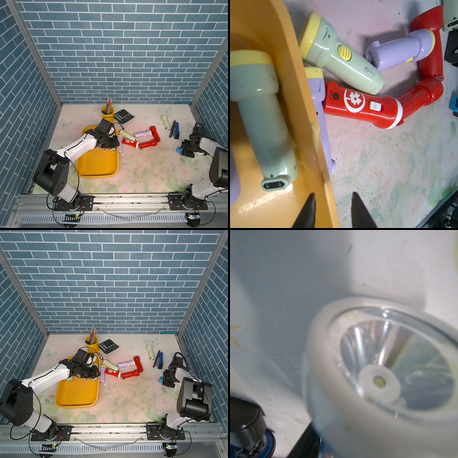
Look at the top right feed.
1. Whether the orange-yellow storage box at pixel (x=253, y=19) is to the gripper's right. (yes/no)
No.
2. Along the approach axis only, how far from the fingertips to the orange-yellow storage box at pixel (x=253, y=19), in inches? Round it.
3 inches in the pointing direction.
